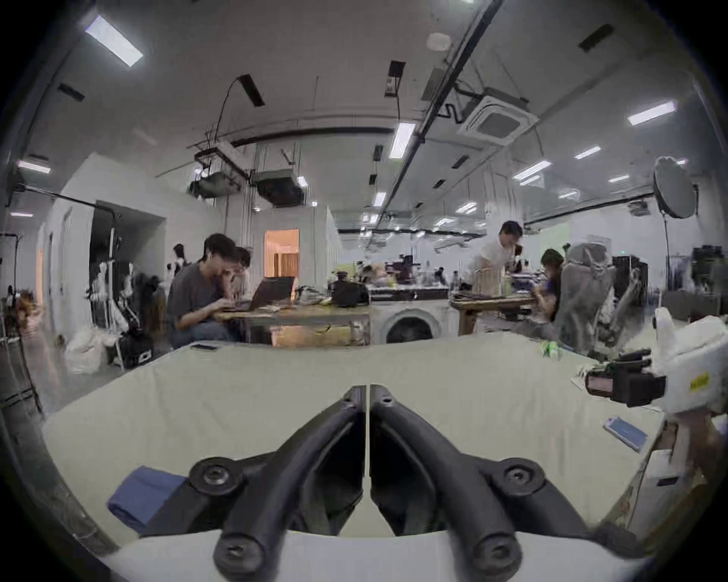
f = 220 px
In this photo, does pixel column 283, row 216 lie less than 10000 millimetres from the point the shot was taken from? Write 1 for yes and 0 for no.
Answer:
1
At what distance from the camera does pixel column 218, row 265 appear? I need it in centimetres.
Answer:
120.8 centimetres
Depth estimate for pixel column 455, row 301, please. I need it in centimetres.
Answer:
151.8 centimetres
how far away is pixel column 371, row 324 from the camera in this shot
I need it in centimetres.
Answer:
144.2 centimetres
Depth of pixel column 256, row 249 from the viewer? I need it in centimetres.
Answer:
583.4 centimetres
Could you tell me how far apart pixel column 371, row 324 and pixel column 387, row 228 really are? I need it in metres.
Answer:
7.452 metres
